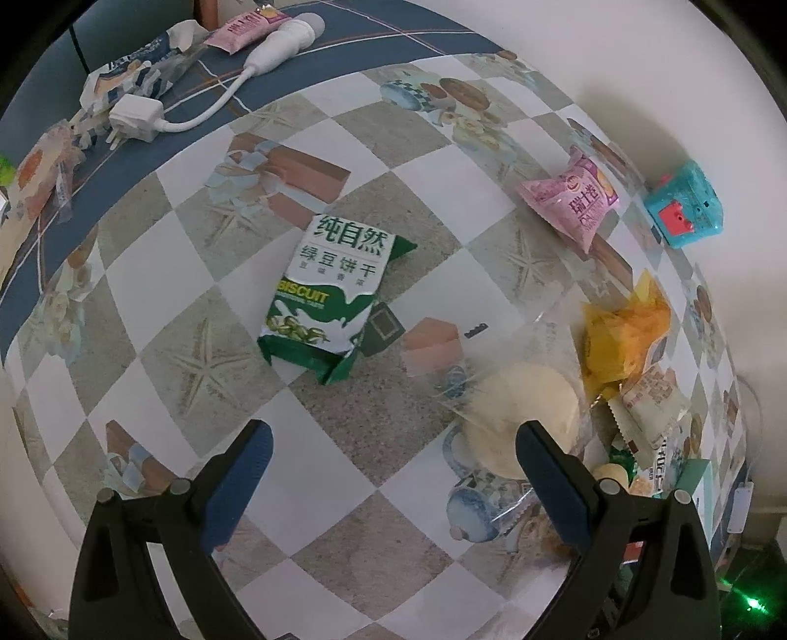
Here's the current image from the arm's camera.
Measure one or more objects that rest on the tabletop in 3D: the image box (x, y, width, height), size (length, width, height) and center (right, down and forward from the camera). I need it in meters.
green white biscuit packet: [258, 215, 158, 169]; [0.076, 0.046, 0.027]; [-0.027, -0.012, 0.136] m

